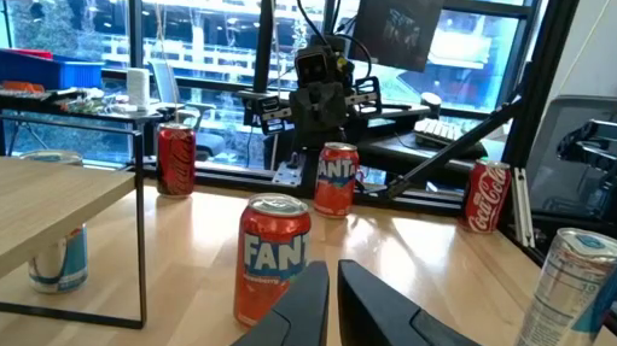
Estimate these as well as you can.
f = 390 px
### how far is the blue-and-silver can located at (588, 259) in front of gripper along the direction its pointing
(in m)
about 0.168 m

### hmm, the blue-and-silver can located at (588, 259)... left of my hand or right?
right

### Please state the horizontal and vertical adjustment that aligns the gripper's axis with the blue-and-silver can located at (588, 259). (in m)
right 0.215 m, down 0.083 m

